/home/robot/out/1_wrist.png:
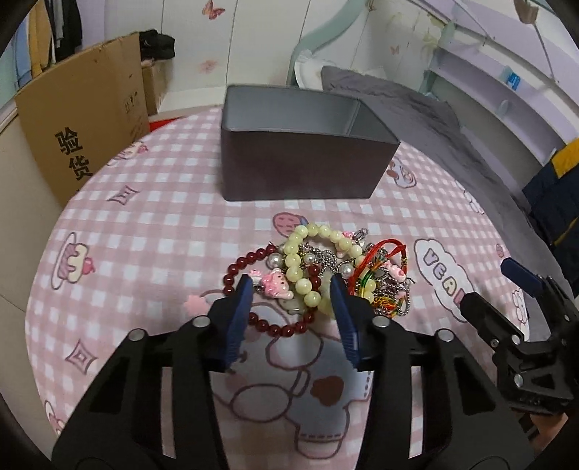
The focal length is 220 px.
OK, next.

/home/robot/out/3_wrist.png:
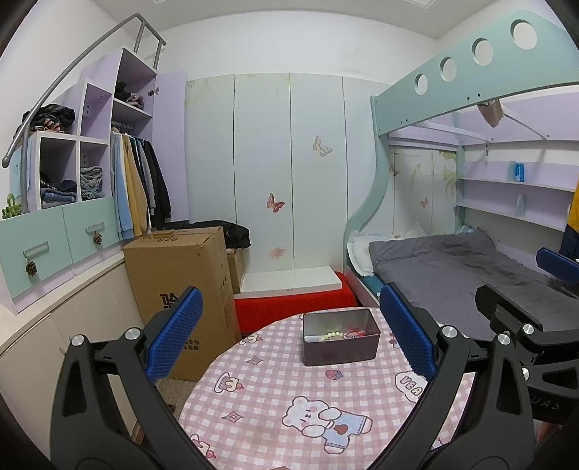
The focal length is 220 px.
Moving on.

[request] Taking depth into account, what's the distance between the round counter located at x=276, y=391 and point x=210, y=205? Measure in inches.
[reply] 53.6 in
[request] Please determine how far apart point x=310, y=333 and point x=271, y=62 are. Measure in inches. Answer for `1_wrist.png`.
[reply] 54.5 in
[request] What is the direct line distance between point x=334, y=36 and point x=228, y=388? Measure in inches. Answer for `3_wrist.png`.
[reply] 82.4 in
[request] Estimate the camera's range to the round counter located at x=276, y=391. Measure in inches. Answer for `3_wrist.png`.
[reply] 12.4 in
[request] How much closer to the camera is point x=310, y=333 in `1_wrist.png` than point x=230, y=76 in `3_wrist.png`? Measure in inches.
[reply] 44.9 in
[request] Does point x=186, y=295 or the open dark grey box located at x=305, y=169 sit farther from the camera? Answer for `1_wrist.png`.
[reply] the open dark grey box located at x=305, y=169
